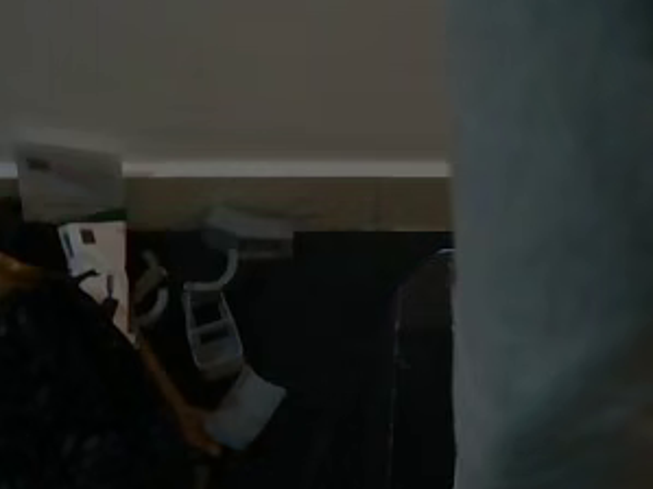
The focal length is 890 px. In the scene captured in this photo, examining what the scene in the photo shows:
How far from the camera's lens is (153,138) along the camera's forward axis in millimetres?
755

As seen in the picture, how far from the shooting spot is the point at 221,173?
30.50 inches

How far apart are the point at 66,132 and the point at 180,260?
0.475 feet

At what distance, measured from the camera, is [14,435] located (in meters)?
0.647

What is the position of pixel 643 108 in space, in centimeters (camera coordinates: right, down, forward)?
(3.1, -1.3, 8.5)

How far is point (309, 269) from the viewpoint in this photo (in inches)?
31.98

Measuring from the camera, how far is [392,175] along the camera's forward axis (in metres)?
0.773

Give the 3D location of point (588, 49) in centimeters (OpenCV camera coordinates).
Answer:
(2.6, -1.9, 8.6)

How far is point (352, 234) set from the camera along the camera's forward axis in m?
0.829

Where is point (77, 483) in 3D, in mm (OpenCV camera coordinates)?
(-169, 165, 660)

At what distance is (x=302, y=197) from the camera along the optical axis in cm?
79.5

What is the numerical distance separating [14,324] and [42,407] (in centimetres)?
5.9

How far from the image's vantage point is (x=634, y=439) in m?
0.098

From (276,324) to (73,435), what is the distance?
194mm

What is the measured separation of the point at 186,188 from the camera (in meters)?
0.789

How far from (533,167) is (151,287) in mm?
724
